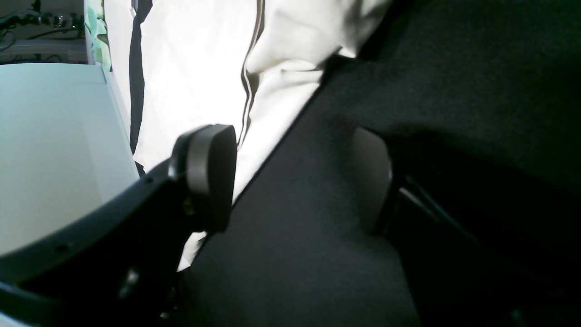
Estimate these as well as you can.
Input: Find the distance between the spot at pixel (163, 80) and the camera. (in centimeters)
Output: The depth is 41.3 cm.
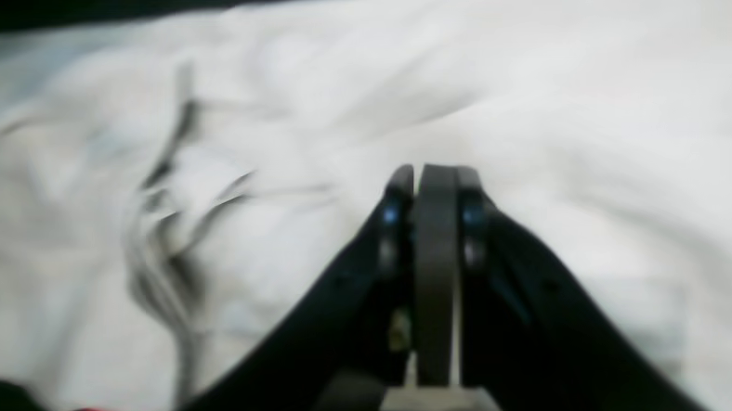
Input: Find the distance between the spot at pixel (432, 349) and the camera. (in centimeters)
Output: The depth is 9.1 cm.
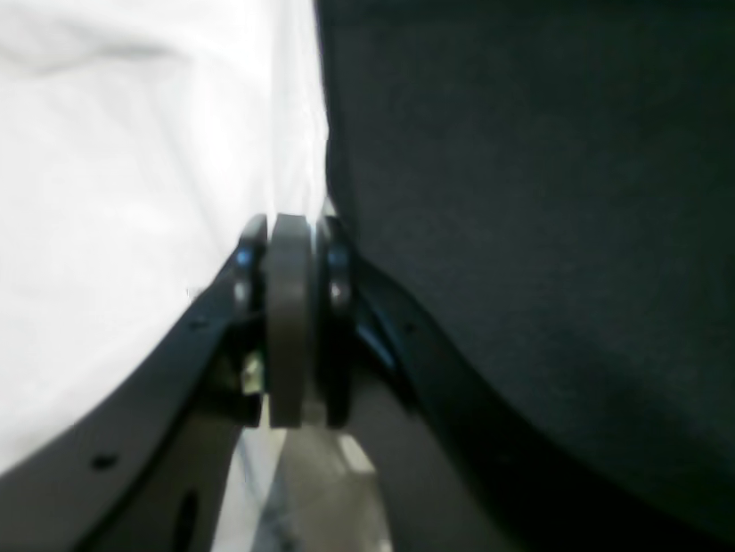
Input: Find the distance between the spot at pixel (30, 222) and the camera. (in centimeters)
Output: The depth is 17.4 cm.
